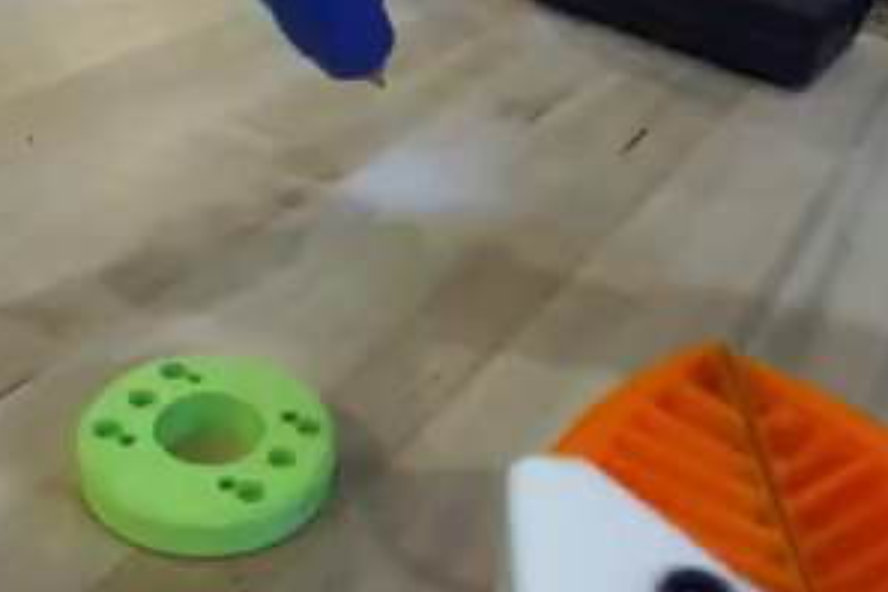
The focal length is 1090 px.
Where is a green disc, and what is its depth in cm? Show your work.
Location: (207, 441)
Endpoints: (79, 455), (333, 455)
Apparent size = 333 - 79 = 254 px
Real size ≈ 8.4 cm
Distance = focal length × real size / apparent size = 1090 × 8.4 / 254 = 36.0 cm
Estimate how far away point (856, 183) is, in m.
0.664
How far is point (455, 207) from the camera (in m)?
0.570
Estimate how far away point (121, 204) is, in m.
0.525
